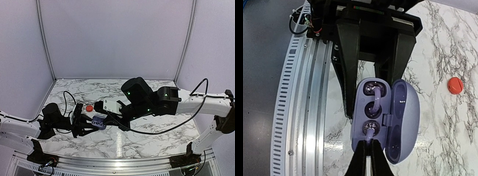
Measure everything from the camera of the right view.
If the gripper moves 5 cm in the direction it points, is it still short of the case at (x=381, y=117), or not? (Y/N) N.
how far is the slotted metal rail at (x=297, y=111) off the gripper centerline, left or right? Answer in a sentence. I need to move sideways to line up with the slotted metal rail at (x=297, y=111), and the move is 15.9 cm left.
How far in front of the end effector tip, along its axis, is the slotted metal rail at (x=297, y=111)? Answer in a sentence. To be level with the slotted metal rail at (x=297, y=111), the gripper must still advance 17.7 cm.
